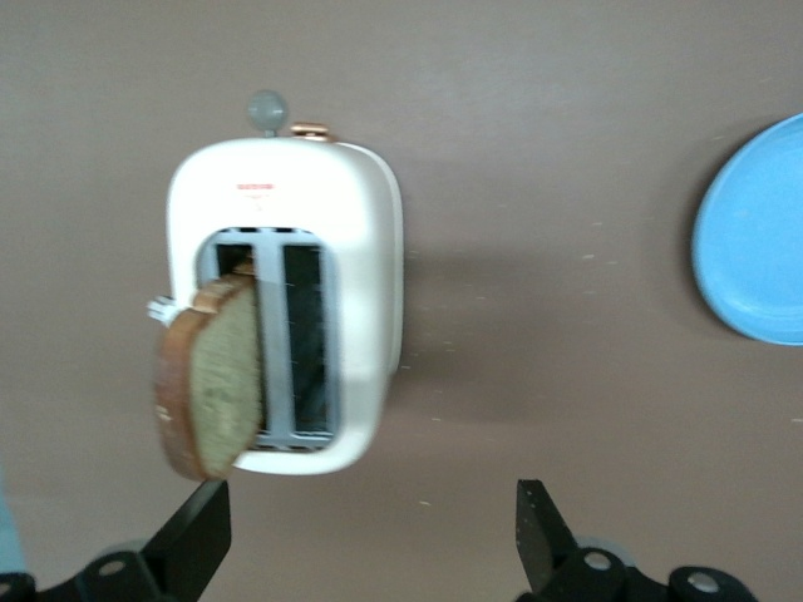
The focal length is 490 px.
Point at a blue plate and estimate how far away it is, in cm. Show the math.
Position in the image: (748, 228)
Opposite edges: (747, 143), (747, 335)
Size in pixels = 335 − 143 = 192 px
Real size ≈ 16.5 cm
Depth = focal length × real size ÷ size in pixels = 490 × 16.5 ÷ 192 = 42.1 cm
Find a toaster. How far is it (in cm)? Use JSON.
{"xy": [305, 203], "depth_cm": 27.9}
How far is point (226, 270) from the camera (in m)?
0.30
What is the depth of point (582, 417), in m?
0.48
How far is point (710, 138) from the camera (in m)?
0.41
